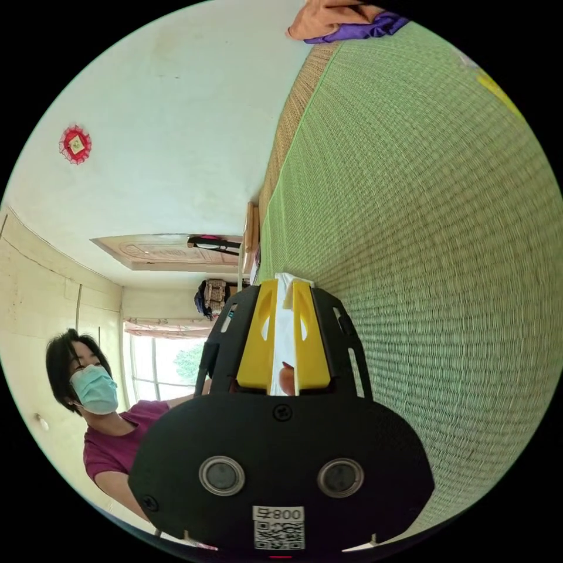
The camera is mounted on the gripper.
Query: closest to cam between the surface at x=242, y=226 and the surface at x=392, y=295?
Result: The surface at x=392, y=295 is in front.
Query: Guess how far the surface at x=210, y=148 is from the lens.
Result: About 53.9 centimeters.
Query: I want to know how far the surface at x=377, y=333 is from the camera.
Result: Maybe 13.6 centimeters.
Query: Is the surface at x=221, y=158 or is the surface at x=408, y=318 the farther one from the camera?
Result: Farther: the surface at x=221, y=158
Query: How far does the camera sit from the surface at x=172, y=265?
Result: I'd say 201.4 centimeters.
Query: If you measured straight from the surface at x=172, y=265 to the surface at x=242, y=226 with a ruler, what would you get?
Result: Looks like 147.4 centimeters.
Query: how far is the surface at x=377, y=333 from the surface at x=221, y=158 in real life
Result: I'd say 90.1 centimeters.
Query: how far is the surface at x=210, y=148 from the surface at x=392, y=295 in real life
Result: Somewhere around 86.6 centimeters.
